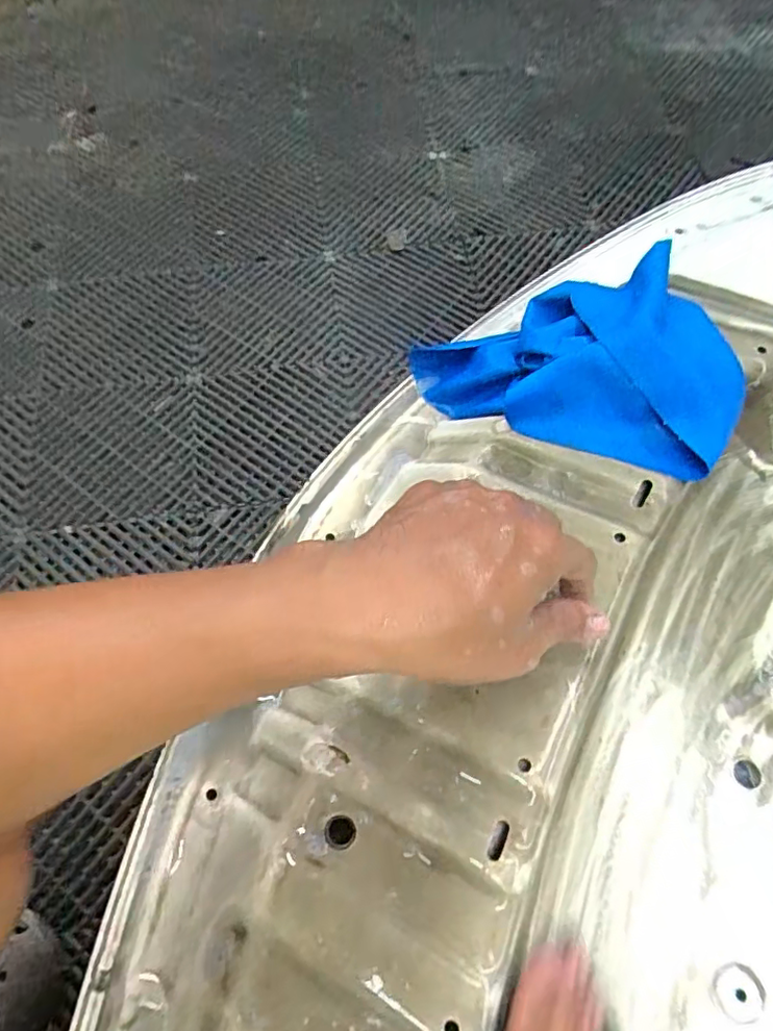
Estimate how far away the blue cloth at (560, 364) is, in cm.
43.8
